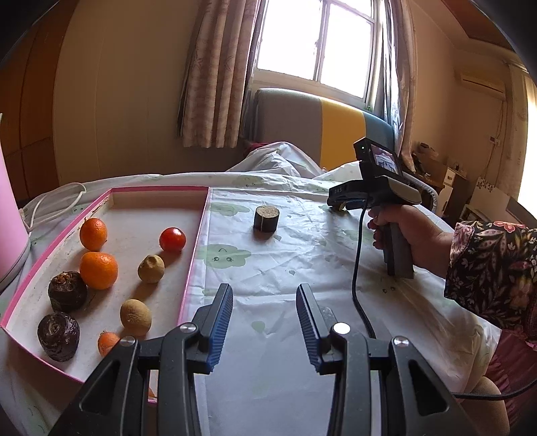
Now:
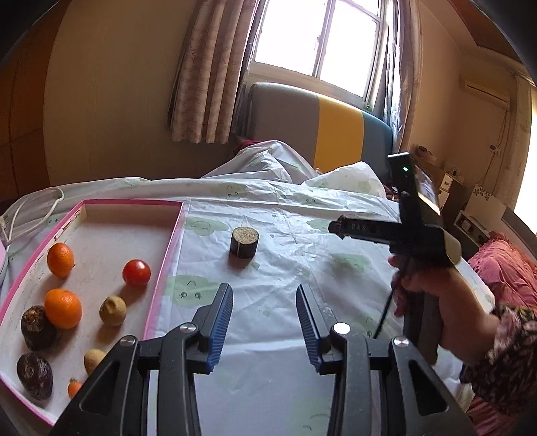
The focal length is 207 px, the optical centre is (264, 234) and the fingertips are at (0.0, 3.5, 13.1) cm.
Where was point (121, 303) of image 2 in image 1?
[161, 260]
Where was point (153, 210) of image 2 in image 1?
[180, 196]
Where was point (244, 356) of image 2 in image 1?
[276, 305]
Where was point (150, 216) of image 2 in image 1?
[177, 201]
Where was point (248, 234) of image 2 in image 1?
[270, 210]
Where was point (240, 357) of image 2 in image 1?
[272, 305]
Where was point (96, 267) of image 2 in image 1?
[128, 240]
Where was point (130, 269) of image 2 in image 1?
[167, 236]
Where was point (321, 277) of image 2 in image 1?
[336, 247]
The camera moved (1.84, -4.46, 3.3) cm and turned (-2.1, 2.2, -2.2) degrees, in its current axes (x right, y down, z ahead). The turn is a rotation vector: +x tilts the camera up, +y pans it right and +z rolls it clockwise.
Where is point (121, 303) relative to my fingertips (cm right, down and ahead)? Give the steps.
In image 1: (161, 260)
Lens distortion: too large to triangulate
Estimated depth ≈ 14.0 cm
Right of the camera ≈ -12.2 cm
Down from the camera ≈ 5.9 cm
From the fingertips = (right, down, depth) − fingertips = (-12.2, 5.9, 14.0) − (0.0, 3.5, 13.1) = (-12.2, 2.4, 0.9) cm
Between the fingers? no
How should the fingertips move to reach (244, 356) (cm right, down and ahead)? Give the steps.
In image 1: (276, 305)
Lens distortion: too large to triangulate
Estimated depth ≈ 15.3 cm
Right of the camera ≈ -1.7 cm
Down from the camera ≈ 10.4 cm
From the fingertips = (right, down, depth) − fingertips = (-1.7, 10.4, 15.3) − (0.0, 3.5, 13.1) = (-1.7, 6.9, 2.2) cm
Between the fingers? no
